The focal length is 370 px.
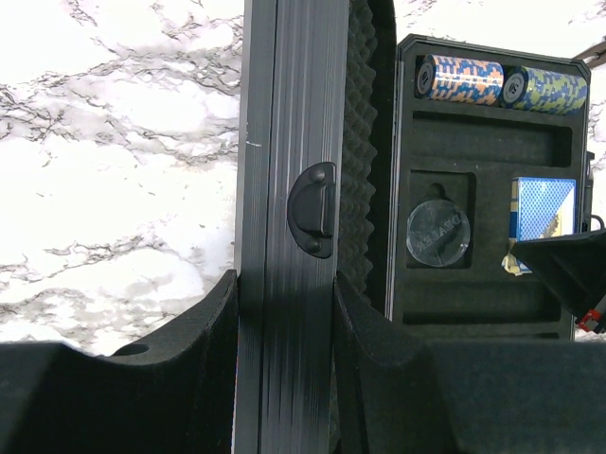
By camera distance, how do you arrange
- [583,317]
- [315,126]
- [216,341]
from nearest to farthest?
[216,341] < [315,126] < [583,317]

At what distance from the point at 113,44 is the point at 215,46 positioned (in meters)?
0.09

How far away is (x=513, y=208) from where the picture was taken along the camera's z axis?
0.35 m

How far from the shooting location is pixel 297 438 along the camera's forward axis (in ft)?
0.44

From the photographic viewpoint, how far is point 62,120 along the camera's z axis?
12.80 inches

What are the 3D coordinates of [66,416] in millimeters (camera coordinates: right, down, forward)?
(-26, 20, 40)

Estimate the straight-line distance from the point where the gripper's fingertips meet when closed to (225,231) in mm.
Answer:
220

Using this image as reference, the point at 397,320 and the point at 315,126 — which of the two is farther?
the point at 397,320

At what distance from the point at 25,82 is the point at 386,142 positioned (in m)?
0.32

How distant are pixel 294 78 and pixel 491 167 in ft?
0.93

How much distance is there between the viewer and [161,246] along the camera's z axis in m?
0.34

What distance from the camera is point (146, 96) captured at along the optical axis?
0.34 m

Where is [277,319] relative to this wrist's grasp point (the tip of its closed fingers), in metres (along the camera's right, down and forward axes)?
(-0.003, 0.012, -0.016)

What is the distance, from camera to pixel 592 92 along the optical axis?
1.421 ft

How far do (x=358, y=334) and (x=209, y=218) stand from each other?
29.1cm

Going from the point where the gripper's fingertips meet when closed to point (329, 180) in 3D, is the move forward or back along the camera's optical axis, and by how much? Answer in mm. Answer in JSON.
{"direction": "back", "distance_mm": 19}

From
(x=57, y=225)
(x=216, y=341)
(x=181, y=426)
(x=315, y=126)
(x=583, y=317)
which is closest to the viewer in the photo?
(x=181, y=426)

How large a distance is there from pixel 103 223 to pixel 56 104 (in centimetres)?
11.2

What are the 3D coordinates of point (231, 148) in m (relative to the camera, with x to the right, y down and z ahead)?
(-0.071, -0.079, 0.355)

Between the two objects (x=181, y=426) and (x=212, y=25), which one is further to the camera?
(x=212, y=25)

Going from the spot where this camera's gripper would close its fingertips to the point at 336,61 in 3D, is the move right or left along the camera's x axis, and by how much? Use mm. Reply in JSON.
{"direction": "right", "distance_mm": 18}

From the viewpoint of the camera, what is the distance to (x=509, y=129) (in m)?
0.37

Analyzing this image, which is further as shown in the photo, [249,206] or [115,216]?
[115,216]

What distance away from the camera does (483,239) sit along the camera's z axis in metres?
0.35

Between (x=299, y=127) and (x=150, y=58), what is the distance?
0.28 metres

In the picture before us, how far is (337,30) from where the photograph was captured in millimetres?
133

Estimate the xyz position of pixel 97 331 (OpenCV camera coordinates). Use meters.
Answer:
(-0.192, 0.092, 0.337)
